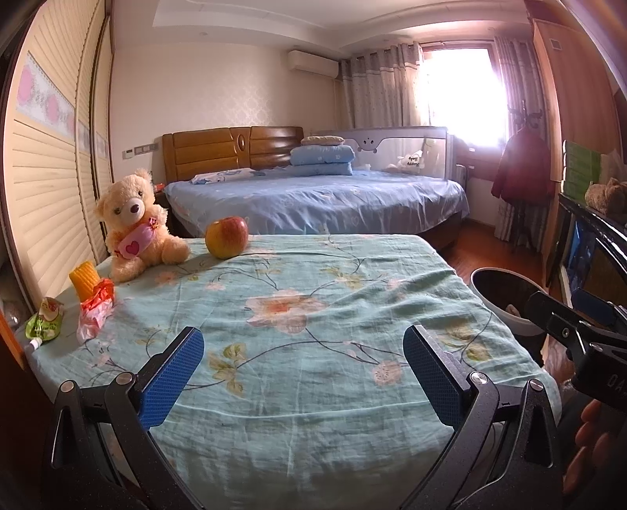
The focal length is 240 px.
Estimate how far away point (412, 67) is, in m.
1.987
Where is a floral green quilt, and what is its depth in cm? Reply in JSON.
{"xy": [303, 406], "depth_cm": 17.8}
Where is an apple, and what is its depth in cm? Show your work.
Pixel: (227, 234)
Edge pixels: (222, 218), (232, 257)
Span in pixels = √((232 − 222)² + (257 − 218)²) = 40 px
Actual span ≈ 7.8 cm
Depth = focal length × actual span / span in pixels = 240 × 7.8 / 40 = 46.8 cm
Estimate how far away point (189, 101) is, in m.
1.997
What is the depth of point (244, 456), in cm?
13.3
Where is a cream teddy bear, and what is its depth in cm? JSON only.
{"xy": [140, 241], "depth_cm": 39.2}
